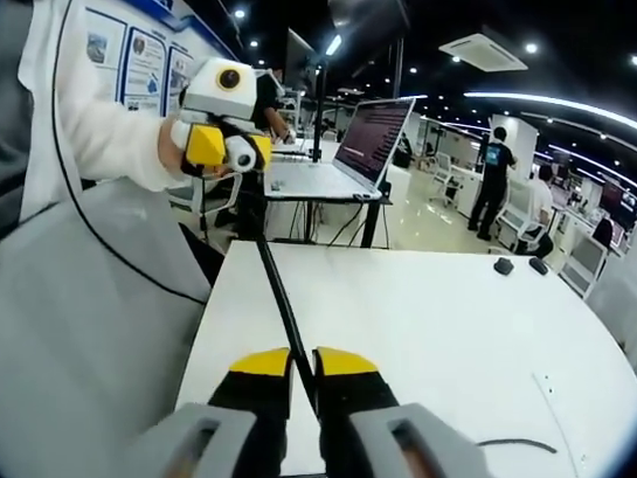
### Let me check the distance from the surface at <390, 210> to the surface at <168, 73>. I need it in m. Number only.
2.72

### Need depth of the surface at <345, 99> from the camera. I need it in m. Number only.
4.66

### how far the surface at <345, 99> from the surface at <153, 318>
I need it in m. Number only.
5.42

